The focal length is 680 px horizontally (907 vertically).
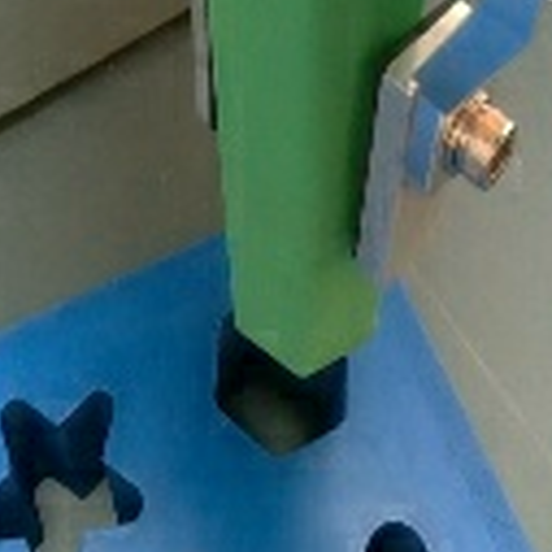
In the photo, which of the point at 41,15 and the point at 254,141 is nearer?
the point at 254,141

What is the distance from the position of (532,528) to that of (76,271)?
0.616ft

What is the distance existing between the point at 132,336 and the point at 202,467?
38 mm

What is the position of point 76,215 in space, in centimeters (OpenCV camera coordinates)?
(-8.3, -1.9, 28.0)

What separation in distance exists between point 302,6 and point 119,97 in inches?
8.53

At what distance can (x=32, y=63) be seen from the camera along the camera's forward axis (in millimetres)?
291

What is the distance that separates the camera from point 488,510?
19.5cm

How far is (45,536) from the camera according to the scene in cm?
22.5

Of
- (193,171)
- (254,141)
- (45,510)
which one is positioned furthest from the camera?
(193,171)

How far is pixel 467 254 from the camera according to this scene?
0.961ft

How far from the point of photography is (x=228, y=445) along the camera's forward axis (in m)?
0.195

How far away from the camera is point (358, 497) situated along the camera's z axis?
19.2 cm

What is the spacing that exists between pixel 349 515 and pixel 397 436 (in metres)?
0.024

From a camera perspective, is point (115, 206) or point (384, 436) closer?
point (384, 436)

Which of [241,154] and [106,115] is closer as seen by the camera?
[241,154]

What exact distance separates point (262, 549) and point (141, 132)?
16.6 centimetres

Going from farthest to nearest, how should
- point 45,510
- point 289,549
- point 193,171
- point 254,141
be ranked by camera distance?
point 193,171 → point 45,510 → point 289,549 → point 254,141

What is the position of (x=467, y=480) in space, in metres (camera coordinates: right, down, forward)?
(0.056, 0.045, 0.198)

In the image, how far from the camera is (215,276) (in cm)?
21.7

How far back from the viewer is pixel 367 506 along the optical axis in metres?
0.192

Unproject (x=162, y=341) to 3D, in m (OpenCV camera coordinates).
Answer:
(-0.034, 0.015, 0.206)

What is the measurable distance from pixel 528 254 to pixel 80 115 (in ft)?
0.660

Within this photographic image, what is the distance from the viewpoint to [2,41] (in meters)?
0.284
